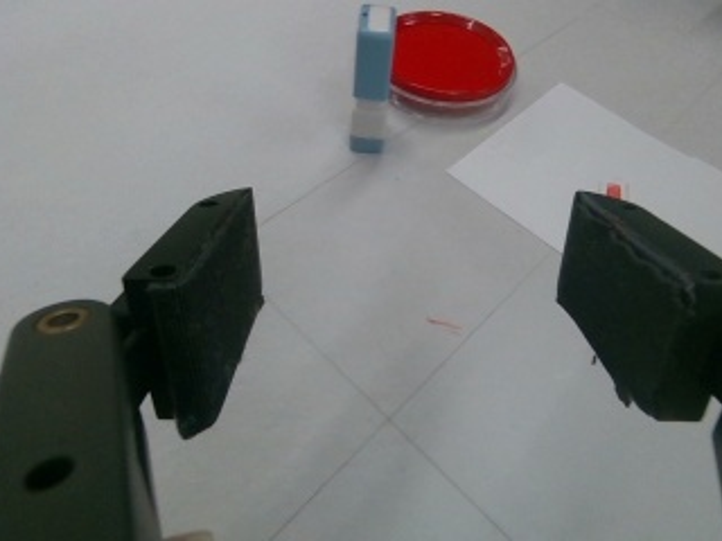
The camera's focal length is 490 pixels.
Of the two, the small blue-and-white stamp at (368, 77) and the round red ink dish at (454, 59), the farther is the round red ink dish.
